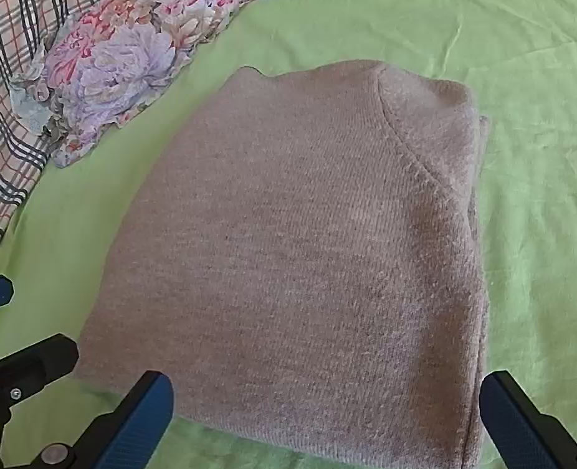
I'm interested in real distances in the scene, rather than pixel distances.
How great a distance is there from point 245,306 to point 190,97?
1.282 ft

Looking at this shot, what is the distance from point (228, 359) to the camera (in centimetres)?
16.8

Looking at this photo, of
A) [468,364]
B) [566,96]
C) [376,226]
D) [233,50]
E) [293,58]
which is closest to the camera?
[468,364]

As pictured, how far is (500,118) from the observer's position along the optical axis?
27.0cm

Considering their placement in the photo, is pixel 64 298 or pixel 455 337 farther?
pixel 64 298

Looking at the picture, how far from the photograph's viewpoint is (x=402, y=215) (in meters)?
0.183

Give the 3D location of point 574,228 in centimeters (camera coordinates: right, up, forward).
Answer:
(17.7, 0.7, 19.0)

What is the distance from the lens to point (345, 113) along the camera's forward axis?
0.241 meters

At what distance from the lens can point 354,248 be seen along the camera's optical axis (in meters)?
0.179

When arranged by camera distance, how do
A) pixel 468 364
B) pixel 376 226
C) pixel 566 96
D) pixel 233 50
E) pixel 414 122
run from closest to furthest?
pixel 468 364 < pixel 376 226 < pixel 414 122 < pixel 566 96 < pixel 233 50

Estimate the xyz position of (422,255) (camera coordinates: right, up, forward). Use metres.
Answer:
(0.061, -0.009, 0.169)

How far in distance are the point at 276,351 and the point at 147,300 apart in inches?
3.35

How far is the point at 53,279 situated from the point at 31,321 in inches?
1.87

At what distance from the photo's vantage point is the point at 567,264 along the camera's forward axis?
0.177m

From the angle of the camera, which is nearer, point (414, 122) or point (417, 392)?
point (417, 392)

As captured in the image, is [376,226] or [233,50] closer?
[376,226]

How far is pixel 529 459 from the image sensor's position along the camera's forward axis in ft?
0.214

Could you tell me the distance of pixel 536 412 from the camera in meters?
0.074

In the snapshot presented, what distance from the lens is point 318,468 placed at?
0.501 feet

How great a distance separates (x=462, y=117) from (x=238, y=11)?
1.684ft

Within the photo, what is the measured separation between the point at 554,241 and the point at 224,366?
0.199 metres

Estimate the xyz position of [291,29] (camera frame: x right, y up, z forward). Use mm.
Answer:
(-1, 280, 470)

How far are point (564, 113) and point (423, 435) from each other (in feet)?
0.948
